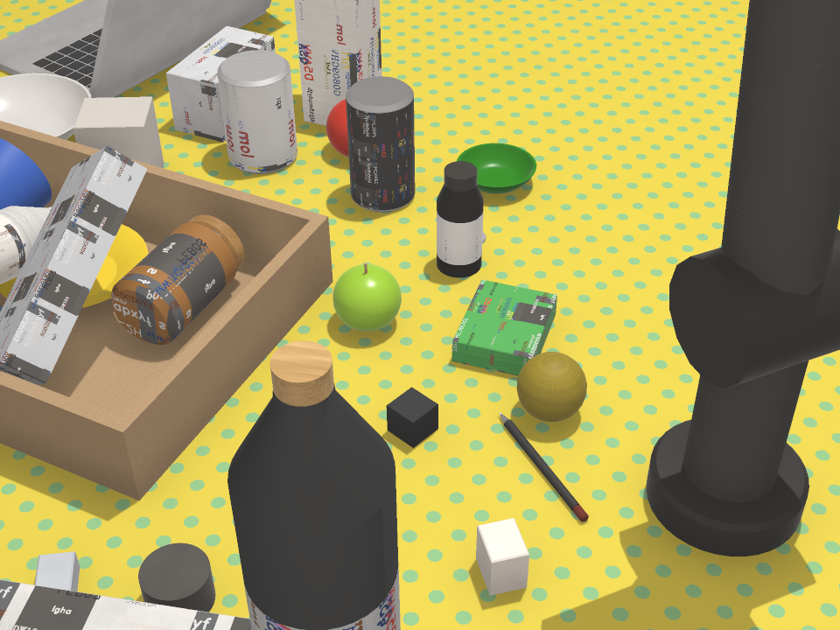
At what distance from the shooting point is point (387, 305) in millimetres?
1034

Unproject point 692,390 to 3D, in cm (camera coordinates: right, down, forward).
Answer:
(23.0, 6.4, 100.4)

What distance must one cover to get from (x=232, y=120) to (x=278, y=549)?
2.327ft

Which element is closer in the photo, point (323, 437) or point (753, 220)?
point (323, 437)

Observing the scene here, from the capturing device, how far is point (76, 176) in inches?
40.05

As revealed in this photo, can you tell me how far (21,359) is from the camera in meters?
0.923

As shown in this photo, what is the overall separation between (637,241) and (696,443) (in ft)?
1.147

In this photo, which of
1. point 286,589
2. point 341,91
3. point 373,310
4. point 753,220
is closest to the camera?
point 286,589

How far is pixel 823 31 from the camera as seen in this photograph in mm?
644

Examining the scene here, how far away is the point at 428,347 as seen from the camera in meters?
1.048

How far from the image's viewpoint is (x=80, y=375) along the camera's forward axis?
1019mm

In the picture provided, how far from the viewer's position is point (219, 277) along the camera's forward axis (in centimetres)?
106.0

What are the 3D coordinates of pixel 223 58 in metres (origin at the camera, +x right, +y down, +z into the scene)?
(-0.215, -0.281, 1.306)

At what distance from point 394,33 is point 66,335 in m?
0.716

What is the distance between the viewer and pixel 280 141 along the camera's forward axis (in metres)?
1.240

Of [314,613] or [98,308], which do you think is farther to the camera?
[98,308]

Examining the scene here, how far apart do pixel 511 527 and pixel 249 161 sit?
0.564 metres
